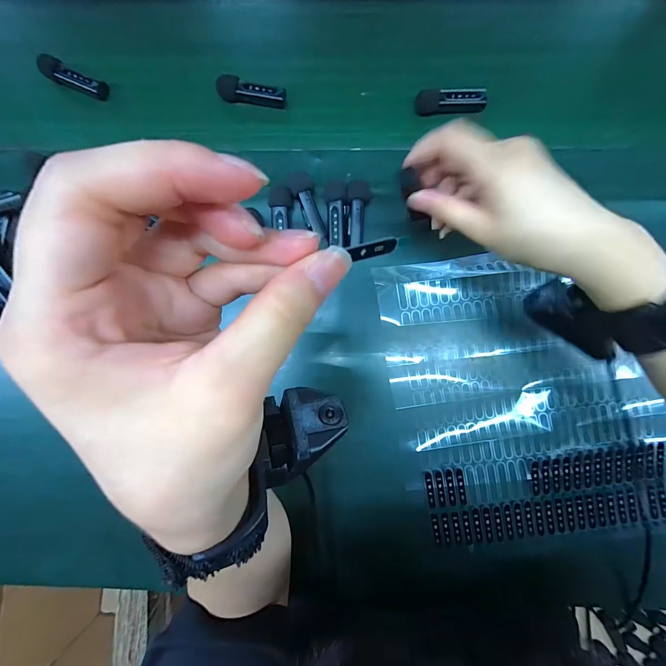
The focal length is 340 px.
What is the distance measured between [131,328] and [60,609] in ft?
2.980

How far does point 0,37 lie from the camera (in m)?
1.121

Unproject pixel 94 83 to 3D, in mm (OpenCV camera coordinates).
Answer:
(-231, -242, 328)

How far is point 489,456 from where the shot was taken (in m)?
0.296

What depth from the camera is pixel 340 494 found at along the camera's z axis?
0.308 metres

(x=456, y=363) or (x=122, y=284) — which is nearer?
(x=122, y=284)

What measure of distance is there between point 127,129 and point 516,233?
1287 millimetres

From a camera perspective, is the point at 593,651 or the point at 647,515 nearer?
the point at 593,651

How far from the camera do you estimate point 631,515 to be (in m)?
0.294

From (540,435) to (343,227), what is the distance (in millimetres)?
252

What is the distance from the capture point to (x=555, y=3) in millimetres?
622

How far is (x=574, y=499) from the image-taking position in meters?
0.294

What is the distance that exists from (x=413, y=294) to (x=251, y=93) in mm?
242

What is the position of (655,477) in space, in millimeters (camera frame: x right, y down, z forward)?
(279, 125, 292)

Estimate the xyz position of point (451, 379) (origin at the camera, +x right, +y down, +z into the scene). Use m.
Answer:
(0.106, 0.041, 0.302)

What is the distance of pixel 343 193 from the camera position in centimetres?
29.8

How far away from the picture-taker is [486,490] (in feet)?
0.973

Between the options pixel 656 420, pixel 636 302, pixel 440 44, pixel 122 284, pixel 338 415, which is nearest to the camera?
pixel 122 284

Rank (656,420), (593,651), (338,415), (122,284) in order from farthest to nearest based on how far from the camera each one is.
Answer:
(656,420)
(593,651)
(338,415)
(122,284)

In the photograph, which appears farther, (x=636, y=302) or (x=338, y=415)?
(x=636, y=302)

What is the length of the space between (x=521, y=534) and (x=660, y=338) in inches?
7.98

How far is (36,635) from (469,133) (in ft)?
3.252

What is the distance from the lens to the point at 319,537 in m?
0.304
